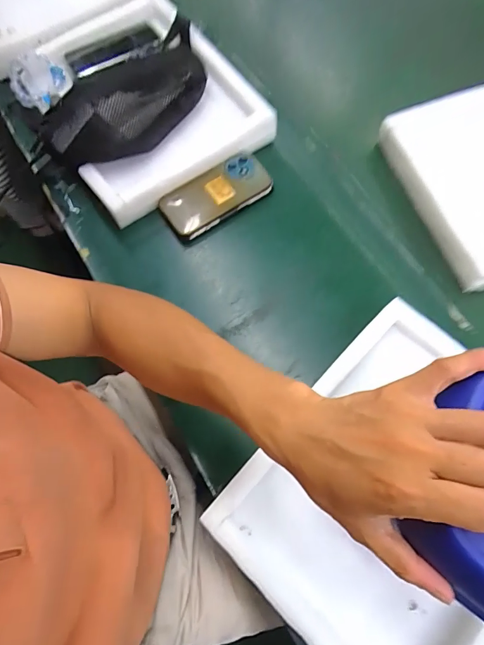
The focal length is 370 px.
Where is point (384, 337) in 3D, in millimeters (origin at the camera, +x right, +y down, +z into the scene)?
(178, 19, 465)

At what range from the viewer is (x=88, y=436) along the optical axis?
0.36m

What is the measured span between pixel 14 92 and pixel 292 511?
0.76m

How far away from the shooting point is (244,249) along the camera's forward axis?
1.715ft

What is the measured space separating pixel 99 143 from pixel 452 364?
0.54m

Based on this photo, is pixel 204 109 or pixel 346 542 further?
pixel 204 109

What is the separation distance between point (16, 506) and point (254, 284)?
372 millimetres

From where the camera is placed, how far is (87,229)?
55.8 cm

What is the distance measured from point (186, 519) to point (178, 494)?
33mm

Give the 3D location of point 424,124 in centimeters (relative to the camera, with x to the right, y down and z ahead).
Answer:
(28.7, -31.0, 60.2)

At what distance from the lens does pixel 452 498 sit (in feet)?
0.60

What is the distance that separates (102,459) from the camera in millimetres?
372

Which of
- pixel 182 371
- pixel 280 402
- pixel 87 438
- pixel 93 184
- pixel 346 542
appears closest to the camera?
pixel 280 402

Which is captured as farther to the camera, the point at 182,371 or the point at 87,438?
the point at 87,438

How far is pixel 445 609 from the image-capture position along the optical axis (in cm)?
37.1

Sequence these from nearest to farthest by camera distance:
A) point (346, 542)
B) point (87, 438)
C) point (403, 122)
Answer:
point (87, 438) → point (346, 542) → point (403, 122)

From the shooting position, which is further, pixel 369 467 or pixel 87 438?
pixel 87 438

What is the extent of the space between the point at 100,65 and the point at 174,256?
1.191ft

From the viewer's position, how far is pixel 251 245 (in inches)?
20.58

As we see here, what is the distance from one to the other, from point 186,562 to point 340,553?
19.5 centimetres

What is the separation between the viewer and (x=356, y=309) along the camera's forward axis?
513 mm

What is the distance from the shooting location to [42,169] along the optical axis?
0.59 m

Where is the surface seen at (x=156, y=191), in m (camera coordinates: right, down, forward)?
(-0.122, -0.184, 0.529)
